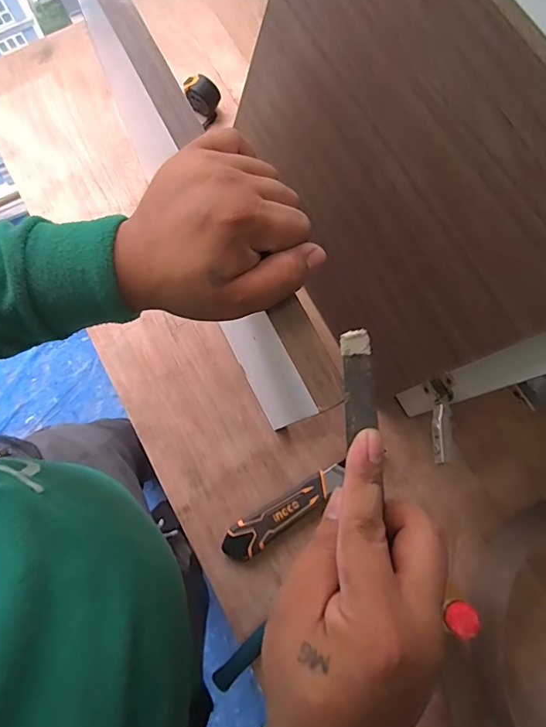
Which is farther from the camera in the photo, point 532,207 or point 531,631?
point 531,631

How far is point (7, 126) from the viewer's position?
2.369 feet

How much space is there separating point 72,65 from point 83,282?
73.9 cm

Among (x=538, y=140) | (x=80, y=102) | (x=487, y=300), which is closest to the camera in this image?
(x=538, y=140)

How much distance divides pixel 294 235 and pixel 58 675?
24.0cm

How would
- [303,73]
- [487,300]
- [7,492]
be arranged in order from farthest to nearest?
[303,73] > [487,300] > [7,492]

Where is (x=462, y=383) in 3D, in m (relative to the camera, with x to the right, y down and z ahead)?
(0.218, 0.014, 0.558)

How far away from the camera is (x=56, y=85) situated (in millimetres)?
751

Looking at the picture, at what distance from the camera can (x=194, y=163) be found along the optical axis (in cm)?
24.2

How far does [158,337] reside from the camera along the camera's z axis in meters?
0.691

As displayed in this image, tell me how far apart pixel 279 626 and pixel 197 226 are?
0.198 m

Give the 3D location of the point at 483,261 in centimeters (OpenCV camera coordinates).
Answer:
(19.6, -10.2, 43.6)

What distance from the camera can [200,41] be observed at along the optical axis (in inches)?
30.66

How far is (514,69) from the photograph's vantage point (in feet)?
1.052

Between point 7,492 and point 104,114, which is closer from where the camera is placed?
point 7,492

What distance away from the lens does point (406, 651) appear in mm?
209

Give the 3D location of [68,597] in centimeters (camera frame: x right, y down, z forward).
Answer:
(-10.7, 11.7, 24.9)

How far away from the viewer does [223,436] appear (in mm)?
668

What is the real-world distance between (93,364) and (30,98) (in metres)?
0.732

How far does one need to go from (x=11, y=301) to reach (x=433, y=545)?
25.4cm

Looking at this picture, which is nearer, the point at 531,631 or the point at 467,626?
the point at 467,626

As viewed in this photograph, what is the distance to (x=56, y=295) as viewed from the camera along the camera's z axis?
252 millimetres

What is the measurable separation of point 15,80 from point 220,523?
0.838 m
